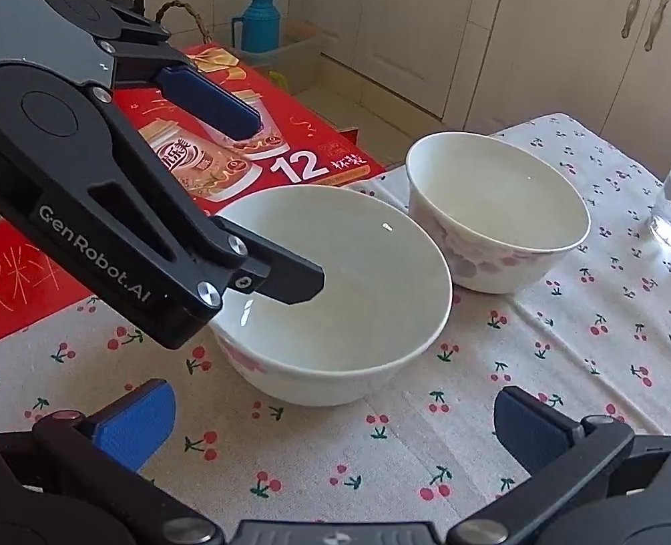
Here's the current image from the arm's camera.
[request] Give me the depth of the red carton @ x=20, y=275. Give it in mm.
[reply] It's 275 mm away.
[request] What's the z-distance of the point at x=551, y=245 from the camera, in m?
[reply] That's 0.268 m.
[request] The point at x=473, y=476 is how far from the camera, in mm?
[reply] It's 199 mm away.
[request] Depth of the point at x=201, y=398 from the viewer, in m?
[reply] 0.209 m from the camera.
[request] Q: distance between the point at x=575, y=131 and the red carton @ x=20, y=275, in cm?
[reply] 51.2 cm
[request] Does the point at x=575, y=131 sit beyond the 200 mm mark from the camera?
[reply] yes
